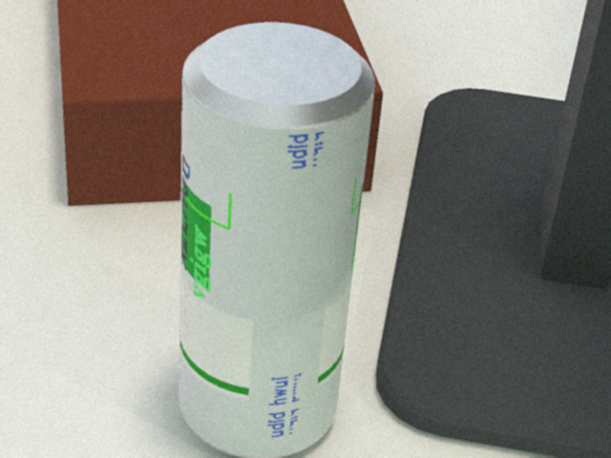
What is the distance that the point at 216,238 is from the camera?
1.174ft

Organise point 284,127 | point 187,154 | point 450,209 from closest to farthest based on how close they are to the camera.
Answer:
point 284,127 → point 187,154 → point 450,209

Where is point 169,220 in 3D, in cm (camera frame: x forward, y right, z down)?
(50.9, -5.5, -0.3)

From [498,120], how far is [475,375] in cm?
16.8

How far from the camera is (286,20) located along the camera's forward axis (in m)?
0.546

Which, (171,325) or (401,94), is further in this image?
(401,94)

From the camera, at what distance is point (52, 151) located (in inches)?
21.36

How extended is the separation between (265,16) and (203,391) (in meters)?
0.208

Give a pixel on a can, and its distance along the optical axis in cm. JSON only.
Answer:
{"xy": [268, 233], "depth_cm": 35.1}

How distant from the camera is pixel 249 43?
35.5 cm

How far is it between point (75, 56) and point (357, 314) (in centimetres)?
15.5

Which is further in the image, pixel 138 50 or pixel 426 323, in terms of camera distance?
pixel 138 50

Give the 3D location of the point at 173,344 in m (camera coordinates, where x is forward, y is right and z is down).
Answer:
(0.451, -0.047, 0.041)

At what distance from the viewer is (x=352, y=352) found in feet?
1.491

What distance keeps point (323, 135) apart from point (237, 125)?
0.075 ft

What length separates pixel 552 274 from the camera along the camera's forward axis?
47.7cm

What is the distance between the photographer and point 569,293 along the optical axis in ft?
1.555

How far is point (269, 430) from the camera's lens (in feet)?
1.307
